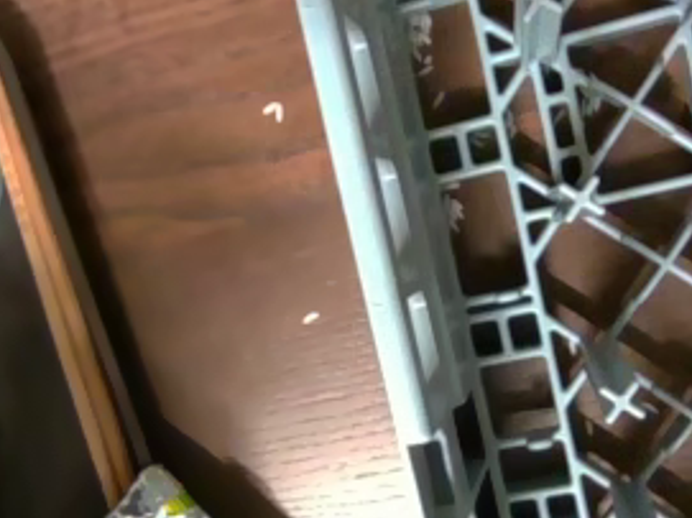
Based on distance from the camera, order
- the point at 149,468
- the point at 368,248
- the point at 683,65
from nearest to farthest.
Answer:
the point at 368,248
the point at 683,65
the point at 149,468

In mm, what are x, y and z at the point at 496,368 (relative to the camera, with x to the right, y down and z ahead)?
(55, 41, 302)

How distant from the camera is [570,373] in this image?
296 mm

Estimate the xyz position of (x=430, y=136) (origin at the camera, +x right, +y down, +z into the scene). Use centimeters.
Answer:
(3.0, -4.3, 29.7)

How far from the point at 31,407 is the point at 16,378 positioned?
1.4 cm

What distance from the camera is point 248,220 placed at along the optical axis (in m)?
0.333

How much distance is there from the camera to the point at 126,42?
1.118 ft

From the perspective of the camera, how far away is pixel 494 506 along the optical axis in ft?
0.971

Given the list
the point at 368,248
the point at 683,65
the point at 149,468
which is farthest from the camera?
the point at 149,468

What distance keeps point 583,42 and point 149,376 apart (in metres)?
0.213

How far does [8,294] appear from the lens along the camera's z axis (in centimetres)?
35.7

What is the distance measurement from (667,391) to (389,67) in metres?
0.150

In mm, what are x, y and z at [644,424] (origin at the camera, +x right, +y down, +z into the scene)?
(108, 60, 296)

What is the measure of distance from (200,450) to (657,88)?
22.4 centimetres

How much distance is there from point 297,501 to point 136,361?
0.294ft

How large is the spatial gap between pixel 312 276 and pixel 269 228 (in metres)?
0.026

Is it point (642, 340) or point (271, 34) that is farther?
point (271, 34)

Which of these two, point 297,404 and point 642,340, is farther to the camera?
point 297,404

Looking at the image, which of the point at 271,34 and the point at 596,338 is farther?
the point at 271,34

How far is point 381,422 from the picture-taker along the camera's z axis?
0.326 metres

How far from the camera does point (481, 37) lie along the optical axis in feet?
0.962

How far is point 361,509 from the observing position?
32.9 cm

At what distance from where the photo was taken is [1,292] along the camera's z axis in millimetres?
358
